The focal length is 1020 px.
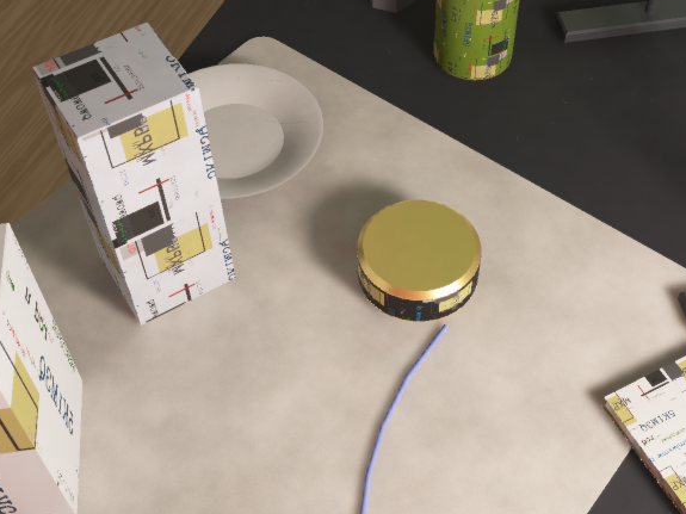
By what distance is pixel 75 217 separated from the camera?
757mm

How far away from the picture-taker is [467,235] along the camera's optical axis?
69.3 cm

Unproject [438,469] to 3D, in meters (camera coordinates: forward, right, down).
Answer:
(0.631, 0.059, 0.131)

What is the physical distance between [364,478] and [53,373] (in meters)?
0.195

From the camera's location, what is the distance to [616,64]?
84.1 centimetres

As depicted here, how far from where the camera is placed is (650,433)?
2.059ft

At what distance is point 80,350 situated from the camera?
690 mm

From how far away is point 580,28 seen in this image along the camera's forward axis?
84.9 centimetres

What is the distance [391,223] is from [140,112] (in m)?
0.209

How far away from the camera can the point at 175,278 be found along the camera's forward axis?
683mm

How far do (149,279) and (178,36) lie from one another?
52.93 inches

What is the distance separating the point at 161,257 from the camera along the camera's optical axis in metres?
0.659

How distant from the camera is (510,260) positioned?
2.370ft

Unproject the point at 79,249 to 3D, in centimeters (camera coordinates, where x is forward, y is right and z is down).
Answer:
(73.9, -18.9, -0.5)

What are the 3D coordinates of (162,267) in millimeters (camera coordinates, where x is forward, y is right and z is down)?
(667, -117, 7)
